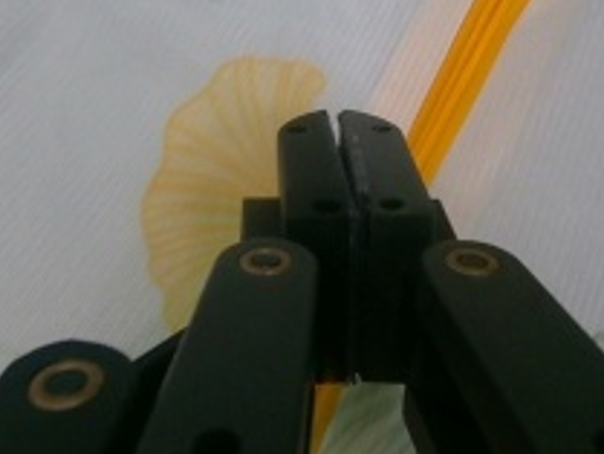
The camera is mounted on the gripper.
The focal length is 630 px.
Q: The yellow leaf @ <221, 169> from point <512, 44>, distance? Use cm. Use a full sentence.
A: The estimated distance from point <512, 44> to the yellow leaf @ <221, 169> is 6.4 centimetres.
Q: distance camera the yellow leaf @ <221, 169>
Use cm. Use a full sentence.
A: The camera depth at the yellow leaf @ <221, 169> is 11.1 centimetres.
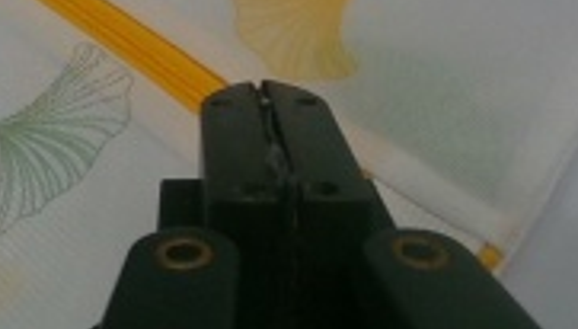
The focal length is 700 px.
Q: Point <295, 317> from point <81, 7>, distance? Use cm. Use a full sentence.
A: The estimated distance from point <81, 7> to point <295, 317> is 12.9 centimetres.
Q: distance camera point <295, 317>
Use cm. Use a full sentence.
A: The camera depth at point <295, 317> is 7.8 centimetres.
